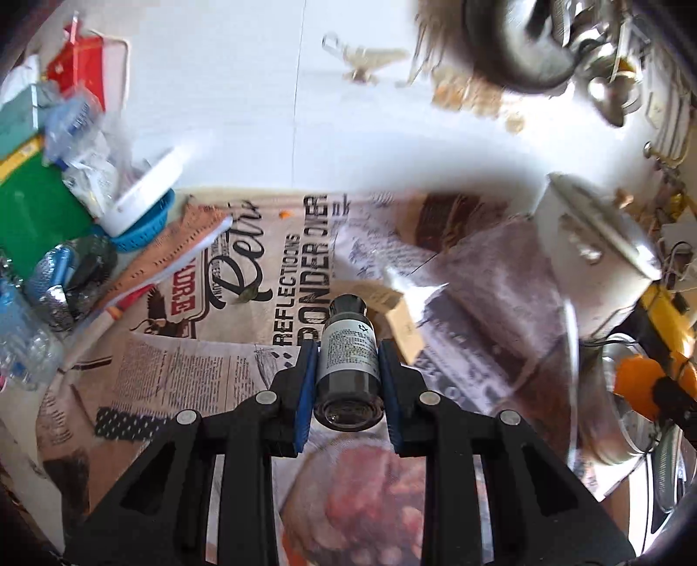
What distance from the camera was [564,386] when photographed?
0.737ft

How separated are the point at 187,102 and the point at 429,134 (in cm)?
40.8

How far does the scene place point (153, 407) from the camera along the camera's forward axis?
20.2cm

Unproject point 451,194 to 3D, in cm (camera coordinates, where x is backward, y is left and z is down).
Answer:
(-44.5, -18.7, -15.6)

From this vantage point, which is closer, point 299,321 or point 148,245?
point 299,321

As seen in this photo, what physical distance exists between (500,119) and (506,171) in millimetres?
102

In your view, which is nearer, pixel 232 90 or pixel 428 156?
pixel 232 90

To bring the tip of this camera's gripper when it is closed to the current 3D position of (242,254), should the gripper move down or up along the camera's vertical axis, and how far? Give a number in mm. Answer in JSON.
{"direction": "up", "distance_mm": 74}

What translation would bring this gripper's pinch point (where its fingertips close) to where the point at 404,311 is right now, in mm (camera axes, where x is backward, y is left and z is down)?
(-148, -59, -1)

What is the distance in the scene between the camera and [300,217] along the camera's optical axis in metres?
0.460

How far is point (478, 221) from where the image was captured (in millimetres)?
464

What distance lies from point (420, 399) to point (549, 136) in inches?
21.30

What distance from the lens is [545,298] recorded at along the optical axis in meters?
0.284

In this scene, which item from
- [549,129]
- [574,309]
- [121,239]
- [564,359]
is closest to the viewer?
[564,359]

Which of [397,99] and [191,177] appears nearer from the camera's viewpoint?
[397,99]

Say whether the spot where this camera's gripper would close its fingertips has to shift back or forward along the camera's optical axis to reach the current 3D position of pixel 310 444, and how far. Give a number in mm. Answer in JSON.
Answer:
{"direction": "forward", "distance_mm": 83}

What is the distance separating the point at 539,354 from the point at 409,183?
1.117 ft

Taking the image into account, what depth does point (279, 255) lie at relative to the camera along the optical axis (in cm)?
38.6

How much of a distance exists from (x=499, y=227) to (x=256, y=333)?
36.8cm

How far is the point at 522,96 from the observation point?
0.298m

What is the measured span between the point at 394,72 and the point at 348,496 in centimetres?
51.8

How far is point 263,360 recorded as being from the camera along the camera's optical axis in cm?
26.8

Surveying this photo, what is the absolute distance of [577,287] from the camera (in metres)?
0.254

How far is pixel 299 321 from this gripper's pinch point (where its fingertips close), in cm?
19.0

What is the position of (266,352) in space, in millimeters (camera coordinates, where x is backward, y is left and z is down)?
(-275, 90, 79)

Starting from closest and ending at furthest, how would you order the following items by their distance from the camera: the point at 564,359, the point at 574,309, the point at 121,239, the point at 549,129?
the point at 564,359 → the point at 574,309 → the point at 121,239 → the point at 549,129

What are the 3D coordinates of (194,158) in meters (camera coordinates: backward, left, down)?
(-0.386, 0.277, -0.218)
